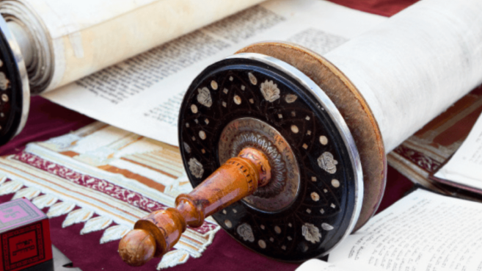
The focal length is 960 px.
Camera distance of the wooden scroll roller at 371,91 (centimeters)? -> 90.5 centimeters
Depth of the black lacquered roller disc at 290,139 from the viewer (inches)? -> 34.0 inches
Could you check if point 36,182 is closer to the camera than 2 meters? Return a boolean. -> true
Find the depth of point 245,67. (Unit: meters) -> 0.863 meters
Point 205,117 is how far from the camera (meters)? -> 0.906 meters
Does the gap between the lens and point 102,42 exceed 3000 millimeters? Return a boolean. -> false
